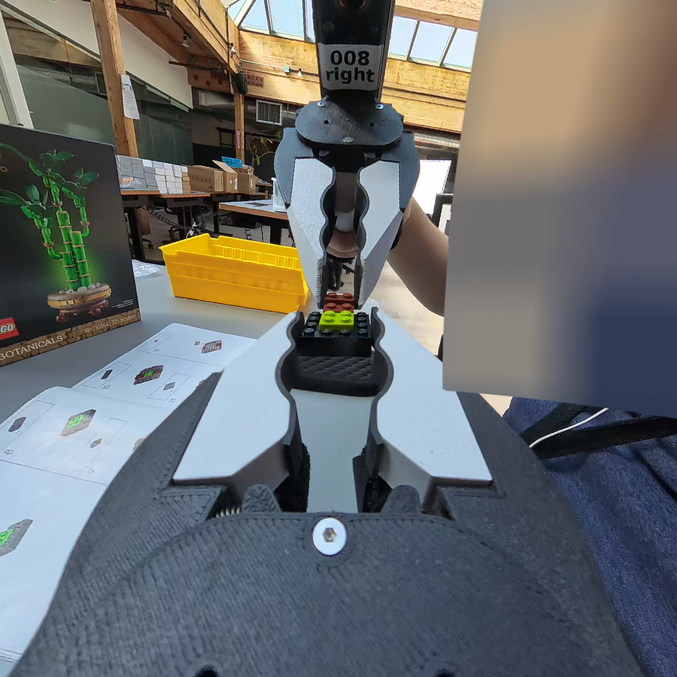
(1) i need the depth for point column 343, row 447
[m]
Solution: 0.322 m
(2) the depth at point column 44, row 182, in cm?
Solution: 33.1 cm
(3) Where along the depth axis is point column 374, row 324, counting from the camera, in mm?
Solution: 126 mm
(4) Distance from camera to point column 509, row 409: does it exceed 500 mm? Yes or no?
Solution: no
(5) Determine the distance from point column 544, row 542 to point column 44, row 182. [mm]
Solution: 520 mm
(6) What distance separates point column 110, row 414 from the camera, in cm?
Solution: 29.7 cm
